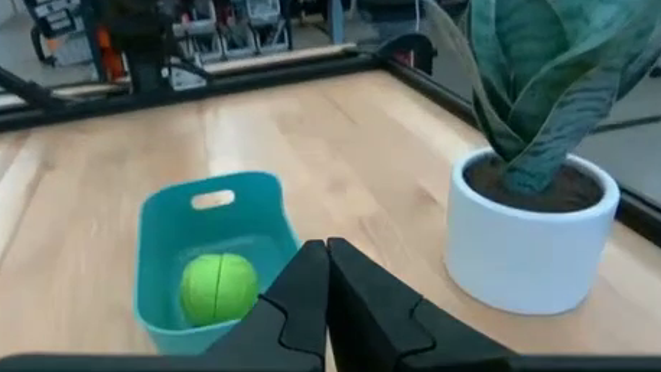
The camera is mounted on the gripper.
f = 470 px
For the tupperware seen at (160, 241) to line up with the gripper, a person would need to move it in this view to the right.
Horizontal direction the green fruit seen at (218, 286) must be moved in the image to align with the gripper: right.
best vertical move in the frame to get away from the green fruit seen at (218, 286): up
